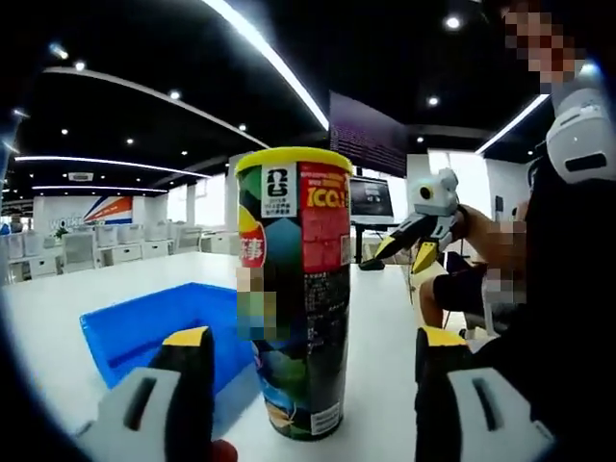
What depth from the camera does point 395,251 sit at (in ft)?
1.078

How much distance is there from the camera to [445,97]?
2.143 meters

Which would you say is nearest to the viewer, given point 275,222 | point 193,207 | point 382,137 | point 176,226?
point 275,222

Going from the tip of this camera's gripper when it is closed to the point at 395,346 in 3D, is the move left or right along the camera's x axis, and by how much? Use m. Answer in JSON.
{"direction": "right", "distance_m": 0.117}

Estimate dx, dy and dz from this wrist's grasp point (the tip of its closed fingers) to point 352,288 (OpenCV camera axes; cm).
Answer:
(10.2, 8.9, 38.7)

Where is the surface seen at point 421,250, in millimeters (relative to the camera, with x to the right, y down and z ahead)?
(154, 23, 266)

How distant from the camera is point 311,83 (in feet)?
7.318

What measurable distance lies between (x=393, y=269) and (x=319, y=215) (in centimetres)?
66.0

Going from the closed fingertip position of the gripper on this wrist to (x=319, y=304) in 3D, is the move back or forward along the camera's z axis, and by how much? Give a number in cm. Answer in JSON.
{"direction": "back", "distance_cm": 3.1}

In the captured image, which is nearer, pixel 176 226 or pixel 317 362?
pixel 317 362

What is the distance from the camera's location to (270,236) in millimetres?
89

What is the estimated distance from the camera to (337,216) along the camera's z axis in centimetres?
9.8

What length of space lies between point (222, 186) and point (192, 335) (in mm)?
5588

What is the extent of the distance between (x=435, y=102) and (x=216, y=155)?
4886 millimetres

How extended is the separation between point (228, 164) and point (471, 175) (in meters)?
5.902

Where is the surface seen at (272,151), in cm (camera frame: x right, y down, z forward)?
(-1.9, -3.8, 8.5)

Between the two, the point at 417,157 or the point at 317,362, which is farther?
the point at 417,157

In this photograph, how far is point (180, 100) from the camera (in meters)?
1.861

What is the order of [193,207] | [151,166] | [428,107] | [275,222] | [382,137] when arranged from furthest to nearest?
[193,207]
[151,166]
[428,107]
[382,137]
[275,222]

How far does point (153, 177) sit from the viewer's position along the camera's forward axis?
4.575 meters

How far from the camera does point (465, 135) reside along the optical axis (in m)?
2.895

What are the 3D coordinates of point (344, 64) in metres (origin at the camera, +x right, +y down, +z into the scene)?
(0.361, -2.096, 1.821)

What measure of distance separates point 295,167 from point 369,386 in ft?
0.726

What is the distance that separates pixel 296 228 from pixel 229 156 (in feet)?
17.670

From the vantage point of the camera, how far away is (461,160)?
3.417 metres

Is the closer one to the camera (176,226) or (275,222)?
(275,222)

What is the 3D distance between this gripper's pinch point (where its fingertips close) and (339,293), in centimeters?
3.5
